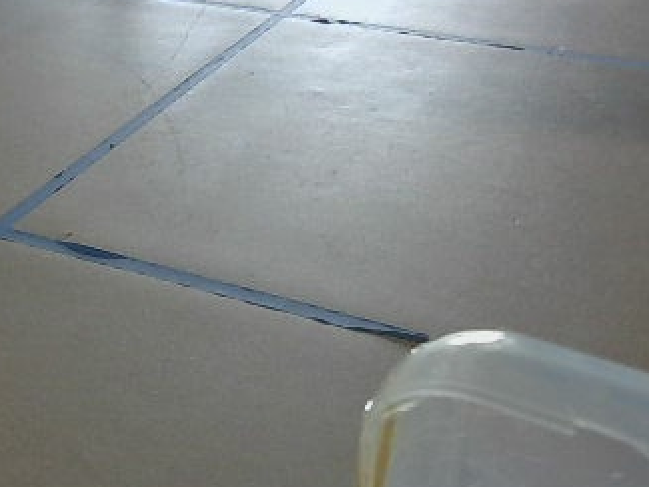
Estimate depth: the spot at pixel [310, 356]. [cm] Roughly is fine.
40 centimeters
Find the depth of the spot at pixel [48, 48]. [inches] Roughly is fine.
28 inches
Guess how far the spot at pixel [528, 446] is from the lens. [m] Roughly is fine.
0.20 meters
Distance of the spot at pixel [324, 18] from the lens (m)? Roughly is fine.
0.80 meters
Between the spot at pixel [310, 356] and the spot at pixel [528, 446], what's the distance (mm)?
206 millimeters
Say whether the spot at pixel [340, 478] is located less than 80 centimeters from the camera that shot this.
Yes
